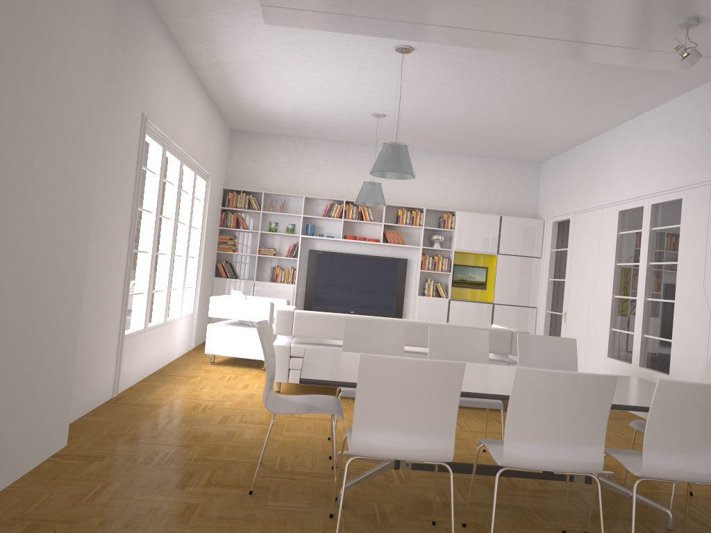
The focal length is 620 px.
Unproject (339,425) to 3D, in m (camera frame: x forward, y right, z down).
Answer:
(5.14, -0.13, 1.44)

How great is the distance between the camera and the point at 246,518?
3083mm

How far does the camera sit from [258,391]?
6.25m

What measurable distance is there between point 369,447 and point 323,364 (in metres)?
0.93

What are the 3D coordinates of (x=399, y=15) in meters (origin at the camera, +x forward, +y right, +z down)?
(4.83, 0.35, -1.87)

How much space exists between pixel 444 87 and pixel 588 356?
159 inches

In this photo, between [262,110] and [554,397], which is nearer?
[554,397]

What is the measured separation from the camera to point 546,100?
7181 mm

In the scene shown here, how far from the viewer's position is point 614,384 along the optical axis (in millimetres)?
2789

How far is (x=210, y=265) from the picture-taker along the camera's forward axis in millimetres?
9627

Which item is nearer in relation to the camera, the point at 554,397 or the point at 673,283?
the point at 554,397

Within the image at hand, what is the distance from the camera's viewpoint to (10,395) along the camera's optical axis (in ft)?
10.4

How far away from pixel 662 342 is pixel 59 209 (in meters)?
5.96

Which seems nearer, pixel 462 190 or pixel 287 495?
pixel 287 495

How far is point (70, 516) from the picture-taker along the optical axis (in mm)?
2920

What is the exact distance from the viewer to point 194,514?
3077mm

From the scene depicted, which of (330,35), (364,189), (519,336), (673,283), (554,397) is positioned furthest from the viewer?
(364,189)

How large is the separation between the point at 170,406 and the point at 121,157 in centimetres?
213

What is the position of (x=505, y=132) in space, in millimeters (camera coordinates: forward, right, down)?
(8820, 2144, -1740)

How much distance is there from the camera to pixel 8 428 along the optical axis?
3.17m

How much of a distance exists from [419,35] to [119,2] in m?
2.38

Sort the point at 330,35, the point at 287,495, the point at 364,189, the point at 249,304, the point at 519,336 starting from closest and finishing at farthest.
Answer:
the point at 287,495 → the point at 519,336 → the point at 330,35 → the point at 249,304 → the point at 364,189

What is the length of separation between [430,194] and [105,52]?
721 centimetres
